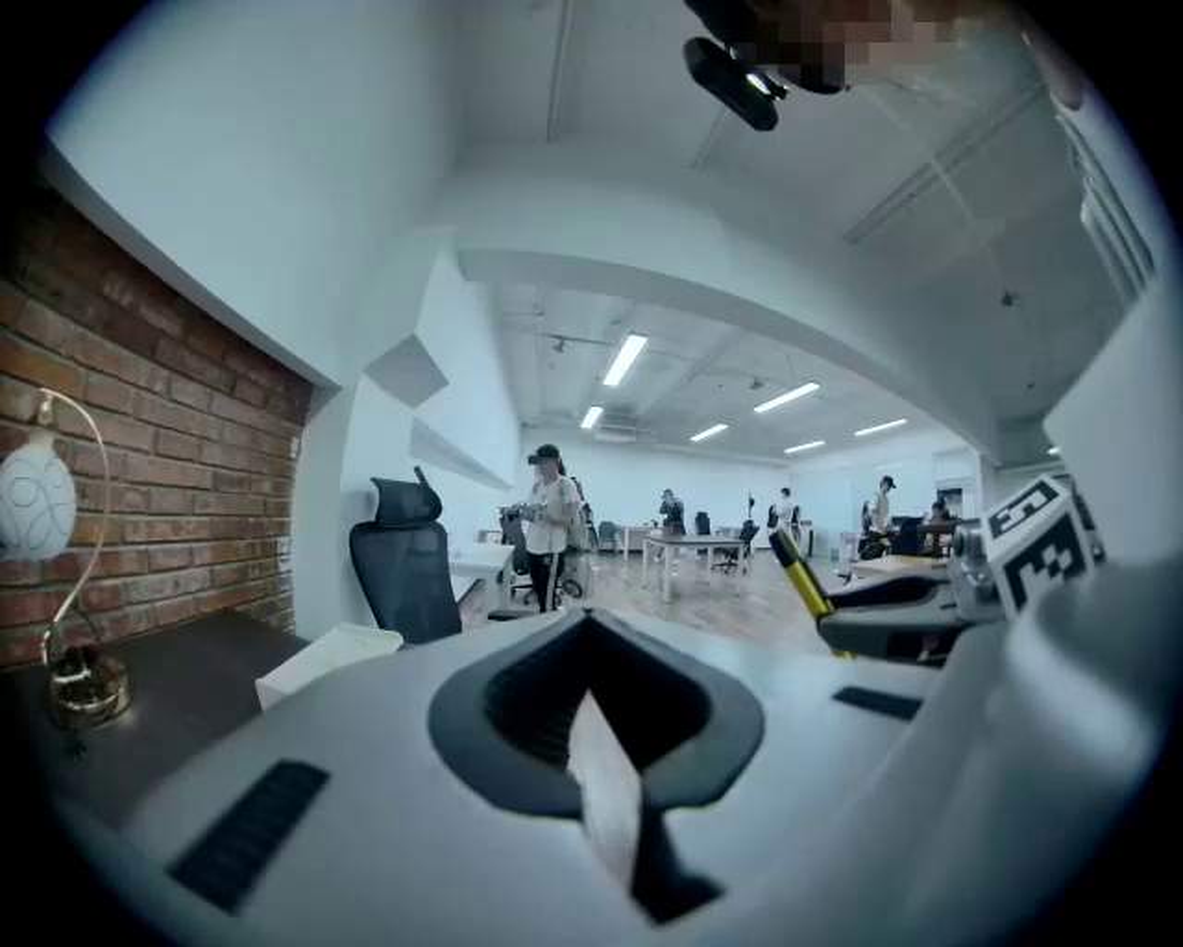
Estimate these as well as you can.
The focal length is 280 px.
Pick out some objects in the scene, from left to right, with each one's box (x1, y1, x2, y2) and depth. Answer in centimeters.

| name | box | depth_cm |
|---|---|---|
| black office chair | [349, 466, 462, 646] | 80.1 |
| white table | [449, 544, 514, 609] | 149.0 |
| white table | [641, 535, 749, 603] | 328.0 |

